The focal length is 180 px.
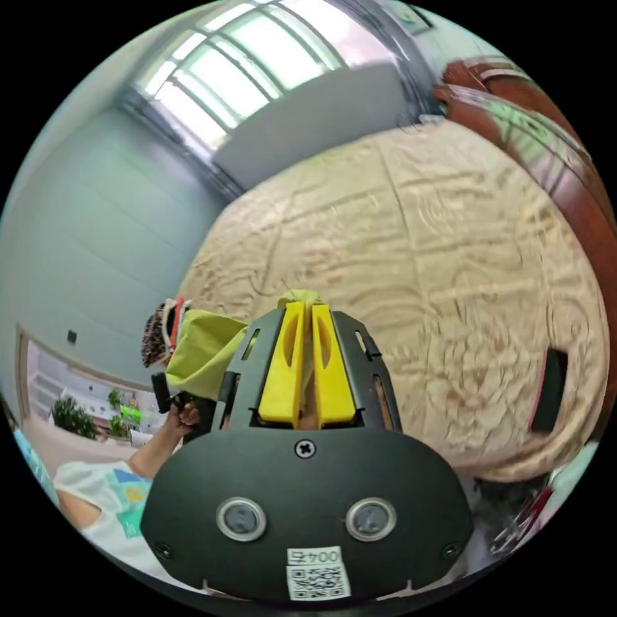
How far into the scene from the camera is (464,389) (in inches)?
10.34

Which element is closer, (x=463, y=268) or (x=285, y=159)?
(x=463, y=268)

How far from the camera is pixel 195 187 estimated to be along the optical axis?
1885 millimetres

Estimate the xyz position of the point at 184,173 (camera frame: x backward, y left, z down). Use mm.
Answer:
(-1673, 1771, -1962)

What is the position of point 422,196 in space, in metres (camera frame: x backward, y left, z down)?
(-0.509, -0.415, -0.433)

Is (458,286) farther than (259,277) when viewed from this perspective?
No

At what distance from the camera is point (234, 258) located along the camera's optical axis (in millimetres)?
992

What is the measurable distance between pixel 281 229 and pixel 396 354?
78.4cm

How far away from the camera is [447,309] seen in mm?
349

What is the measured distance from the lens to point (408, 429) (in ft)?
0.947

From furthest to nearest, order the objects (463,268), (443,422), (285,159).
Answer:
(285,159) > (463,268) > (443,422)

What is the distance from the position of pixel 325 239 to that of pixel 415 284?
383 millimetres

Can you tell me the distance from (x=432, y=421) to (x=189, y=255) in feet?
8.803

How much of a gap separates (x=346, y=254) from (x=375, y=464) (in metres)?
0.592

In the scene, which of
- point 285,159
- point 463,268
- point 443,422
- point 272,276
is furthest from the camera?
point 285,159

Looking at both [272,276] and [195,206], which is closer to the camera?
[272,276]

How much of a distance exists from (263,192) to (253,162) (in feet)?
3.478

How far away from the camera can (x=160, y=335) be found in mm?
883

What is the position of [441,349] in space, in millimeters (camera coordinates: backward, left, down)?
(-324, -281, 79)

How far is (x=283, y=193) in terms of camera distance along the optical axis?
107.8 cm

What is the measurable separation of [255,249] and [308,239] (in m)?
0.352

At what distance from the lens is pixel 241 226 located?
1.184 meters

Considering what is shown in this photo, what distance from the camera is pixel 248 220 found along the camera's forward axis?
1.166m
